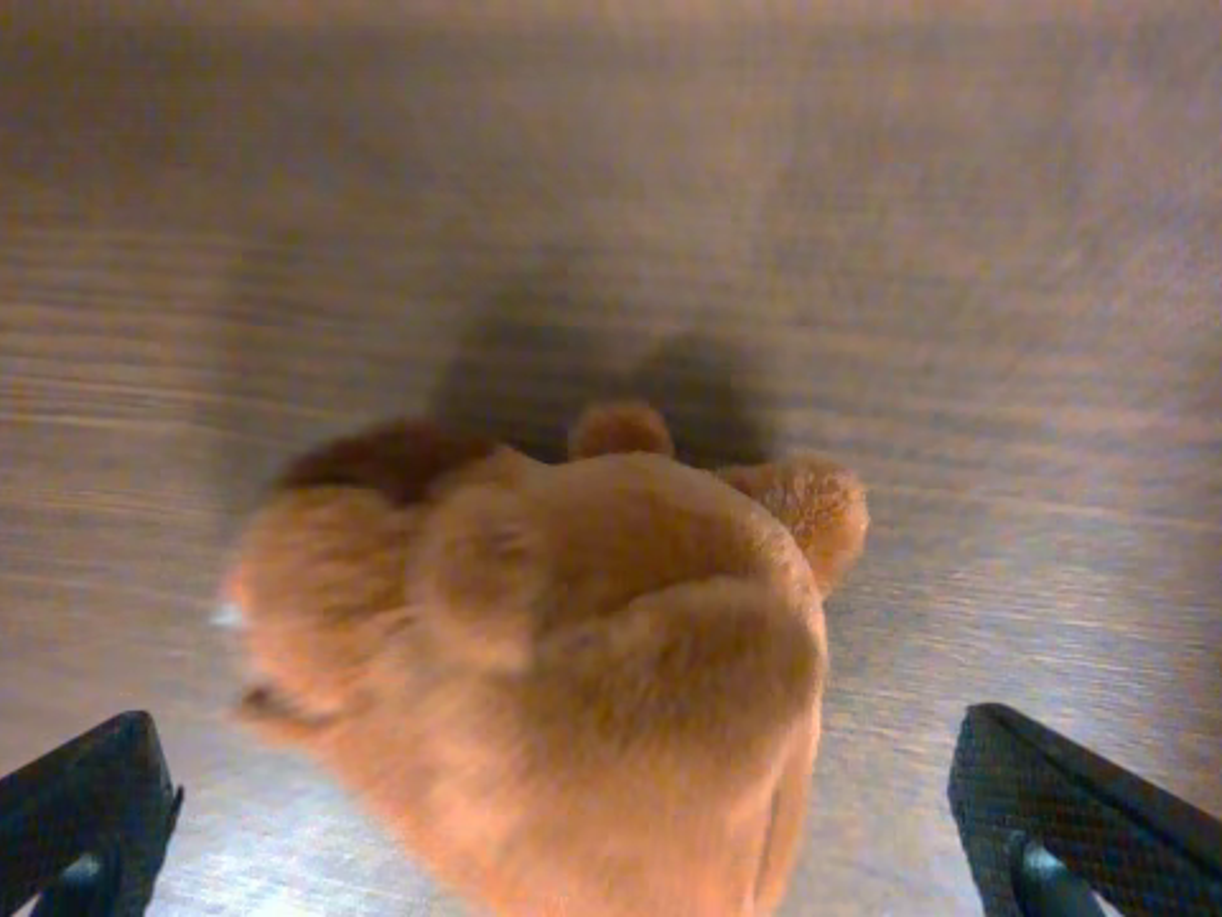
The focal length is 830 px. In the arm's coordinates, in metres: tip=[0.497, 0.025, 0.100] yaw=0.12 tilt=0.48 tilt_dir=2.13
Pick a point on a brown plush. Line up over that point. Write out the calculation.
Brown plush: at (535, 638)
Where the gripper would land: (606, 681)
Gap right in the picture ≈ -0.011 m
Gap up in the picture ≈ 0.005 m
Picture right, in the arm's axes = (cos(yaw), sin(yaw)) = (cos(0.12), sin(0.12)) = (0.993, 0.120)
Picture up, in the arm's axes = (-sin(yaw), cos(yaw)) = (-0.120, 0.993)
Move = gap right × picture right + gap up × picture up = -0.011 × (0.993, 0.120) + 0.005 × (-0.120, 0.993) = (-0.012, 0.004) m
Target = tip + move = (0.497, 0.025) + (-0.012, 0.004) = (0.485, 0.029) m
Distance to move = √((-0.012)² + 0.004²) = 0.013 m
Lined up before the move (within 0.02 m)? 0.013 < 0.02, so yes
